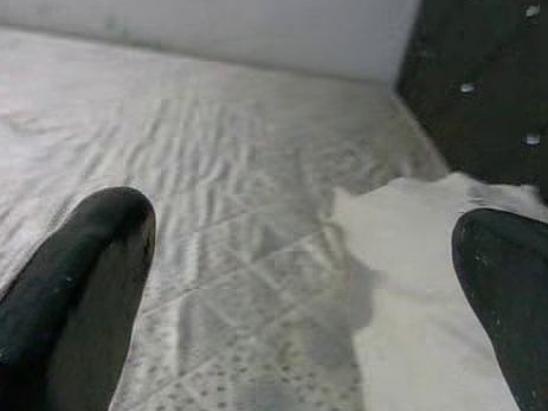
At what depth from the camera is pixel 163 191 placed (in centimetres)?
79.5

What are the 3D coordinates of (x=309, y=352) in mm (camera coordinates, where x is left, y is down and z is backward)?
(-42, 175, -579)

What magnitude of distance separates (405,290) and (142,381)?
28.8 cm

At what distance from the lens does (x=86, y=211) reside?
8.7cm

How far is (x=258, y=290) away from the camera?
0.645m

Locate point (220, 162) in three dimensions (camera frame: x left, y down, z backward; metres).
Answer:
(0.100, -0.079, -0.901)

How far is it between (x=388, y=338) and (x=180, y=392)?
22.0 cm

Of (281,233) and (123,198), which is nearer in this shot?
(123,198)

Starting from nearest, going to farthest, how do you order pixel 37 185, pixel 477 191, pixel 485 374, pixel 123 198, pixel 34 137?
pixel 123 198
pixel 485 374
pixel 477 191
pixel 37 185
pixel 34 137

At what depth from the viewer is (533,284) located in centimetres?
7.6

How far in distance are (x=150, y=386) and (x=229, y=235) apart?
0.905 feet

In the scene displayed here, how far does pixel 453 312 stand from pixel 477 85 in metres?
0.649

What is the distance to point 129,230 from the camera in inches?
3.43

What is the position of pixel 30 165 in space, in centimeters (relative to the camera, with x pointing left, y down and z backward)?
(40.0, -6.6, -79.1)

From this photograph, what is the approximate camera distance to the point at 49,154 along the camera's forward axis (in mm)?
827

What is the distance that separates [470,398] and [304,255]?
0.361 m

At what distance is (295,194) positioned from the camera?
2.809 ft

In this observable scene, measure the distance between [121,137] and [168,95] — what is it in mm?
244

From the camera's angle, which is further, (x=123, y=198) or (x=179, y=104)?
(x=179, y=104)

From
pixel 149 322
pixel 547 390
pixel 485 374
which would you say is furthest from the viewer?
pixel 149 322

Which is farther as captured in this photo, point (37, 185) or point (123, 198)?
point (37, 185)

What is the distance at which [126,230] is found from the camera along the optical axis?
86mm

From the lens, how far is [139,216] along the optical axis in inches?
3.69
